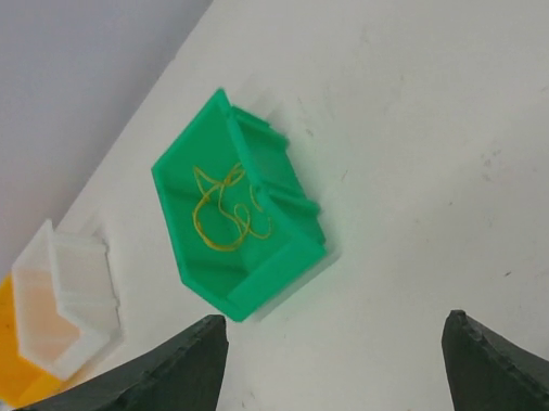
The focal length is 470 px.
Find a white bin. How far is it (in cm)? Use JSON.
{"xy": [83, 324], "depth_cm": 57.8}
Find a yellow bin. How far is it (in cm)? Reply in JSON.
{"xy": [20, 384], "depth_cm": 70.2}
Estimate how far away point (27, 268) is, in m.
0.658
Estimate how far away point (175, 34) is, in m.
0.640
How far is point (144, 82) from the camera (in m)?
0.677
